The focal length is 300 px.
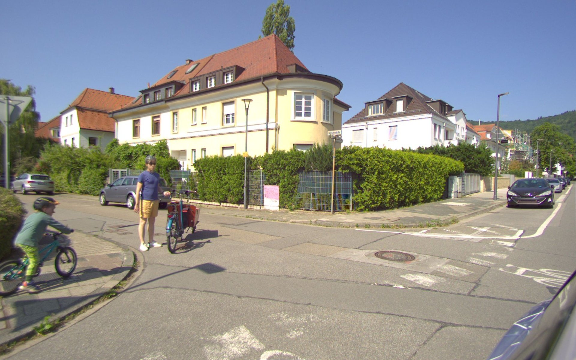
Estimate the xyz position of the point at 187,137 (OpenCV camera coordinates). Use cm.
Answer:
(-768, -298, 2375)

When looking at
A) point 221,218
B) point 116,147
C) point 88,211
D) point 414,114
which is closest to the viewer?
point 221,218

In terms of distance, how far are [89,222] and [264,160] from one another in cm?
647

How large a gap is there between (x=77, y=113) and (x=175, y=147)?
2173 centimetres

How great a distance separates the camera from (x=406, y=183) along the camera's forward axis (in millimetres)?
13104

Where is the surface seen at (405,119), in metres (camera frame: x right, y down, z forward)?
(14.49, -6.53, 35.46)

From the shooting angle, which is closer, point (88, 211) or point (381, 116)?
point (88, 211)

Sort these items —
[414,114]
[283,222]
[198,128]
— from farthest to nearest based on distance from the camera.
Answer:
[414,114], [198,128], [283,222]

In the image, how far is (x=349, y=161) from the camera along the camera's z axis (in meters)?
11.0

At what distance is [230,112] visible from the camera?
21168mm

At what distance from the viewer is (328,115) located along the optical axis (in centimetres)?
1995

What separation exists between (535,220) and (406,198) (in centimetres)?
451

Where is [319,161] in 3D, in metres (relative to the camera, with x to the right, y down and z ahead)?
(1.33, -0.53, 11.02)

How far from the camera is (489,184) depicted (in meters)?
27.5

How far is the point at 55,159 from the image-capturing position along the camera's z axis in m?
22.5

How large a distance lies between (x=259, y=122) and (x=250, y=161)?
6.40 meters

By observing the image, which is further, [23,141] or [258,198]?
[23,141]

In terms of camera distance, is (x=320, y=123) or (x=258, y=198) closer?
(x=258, y=198)

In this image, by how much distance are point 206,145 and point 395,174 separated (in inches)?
577

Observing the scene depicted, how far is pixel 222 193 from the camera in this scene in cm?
1384

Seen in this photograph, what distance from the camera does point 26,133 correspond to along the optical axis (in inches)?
1592

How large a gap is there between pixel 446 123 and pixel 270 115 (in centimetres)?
2722

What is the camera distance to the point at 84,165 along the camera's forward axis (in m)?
23.1
